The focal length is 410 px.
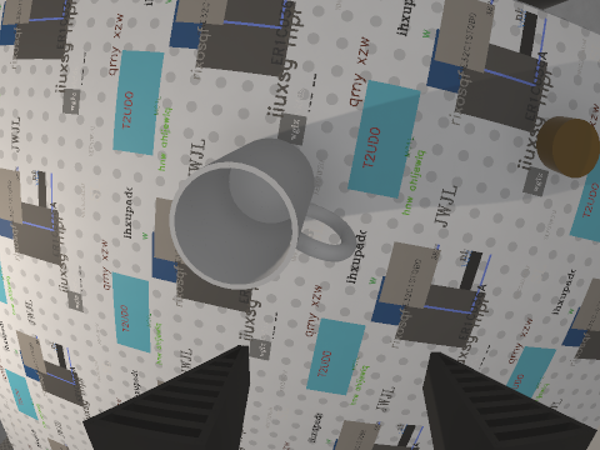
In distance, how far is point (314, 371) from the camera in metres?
0.37

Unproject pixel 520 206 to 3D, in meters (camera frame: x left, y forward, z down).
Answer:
(-0.181, 0.300, -0.015)

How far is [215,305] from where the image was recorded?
35.7 cm

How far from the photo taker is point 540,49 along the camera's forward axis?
0.848ft

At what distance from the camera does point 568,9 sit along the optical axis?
990 millimetres

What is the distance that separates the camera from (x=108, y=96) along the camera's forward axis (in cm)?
30.8

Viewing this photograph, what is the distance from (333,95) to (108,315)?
0.994 feet

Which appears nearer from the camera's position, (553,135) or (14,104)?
(553,135)

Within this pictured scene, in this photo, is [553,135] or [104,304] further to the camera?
[104,304]

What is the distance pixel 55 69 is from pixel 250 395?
0.37 meters

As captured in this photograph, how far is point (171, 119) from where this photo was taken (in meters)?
0.31

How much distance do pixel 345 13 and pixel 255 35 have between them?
0.07 m

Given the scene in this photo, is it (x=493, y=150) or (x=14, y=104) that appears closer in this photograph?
(x=493, y=150)

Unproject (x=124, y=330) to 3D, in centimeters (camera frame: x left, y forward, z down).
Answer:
(18.1, 38.0, 10.8)

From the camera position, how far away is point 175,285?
1.166ft

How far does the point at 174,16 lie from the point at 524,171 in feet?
1.01

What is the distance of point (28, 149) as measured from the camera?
13.02 inches

